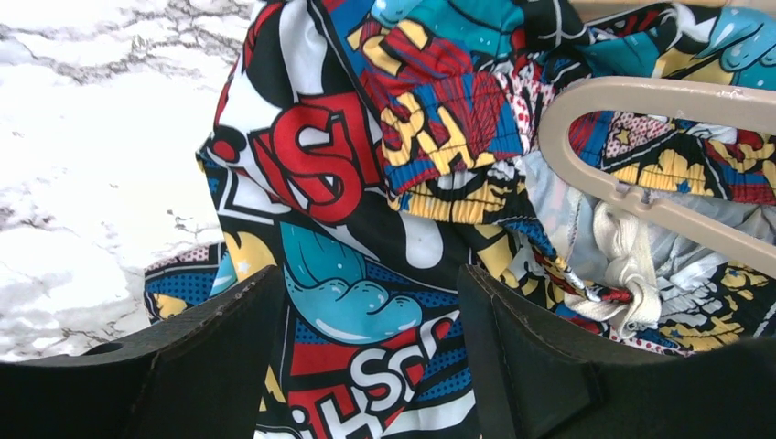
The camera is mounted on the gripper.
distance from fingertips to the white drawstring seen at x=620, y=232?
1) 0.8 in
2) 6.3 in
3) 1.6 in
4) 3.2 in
2
